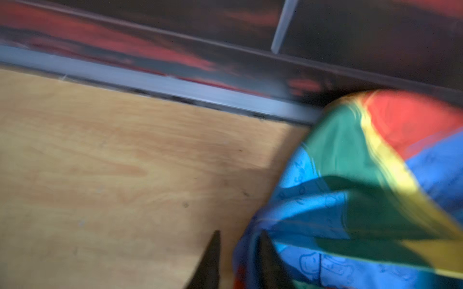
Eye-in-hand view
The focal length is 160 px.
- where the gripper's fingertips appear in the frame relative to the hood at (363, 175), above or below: below
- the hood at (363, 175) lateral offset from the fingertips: 0.114 meters to the right
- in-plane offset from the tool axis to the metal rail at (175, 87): 0.059 meters to the left / 0.062 meters up
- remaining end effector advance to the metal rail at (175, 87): 0.109 meters
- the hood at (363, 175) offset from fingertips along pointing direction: 0.054 meters
